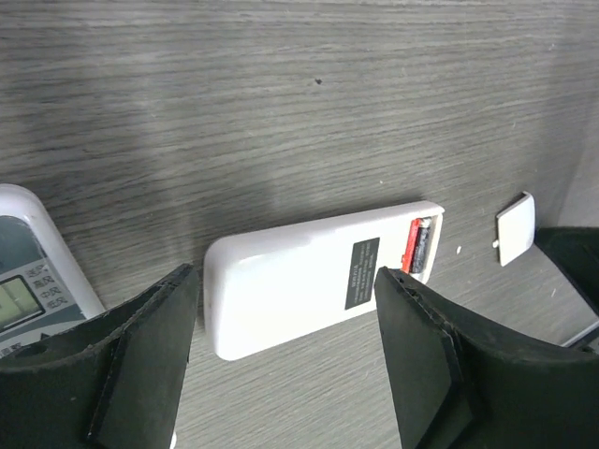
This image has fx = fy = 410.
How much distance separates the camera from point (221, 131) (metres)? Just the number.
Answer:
0.150
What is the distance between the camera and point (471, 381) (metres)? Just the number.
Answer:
0.073
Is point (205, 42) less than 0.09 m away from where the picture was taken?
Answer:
No
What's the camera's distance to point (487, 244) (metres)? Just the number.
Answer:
0.282
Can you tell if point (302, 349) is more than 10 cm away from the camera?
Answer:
Yes
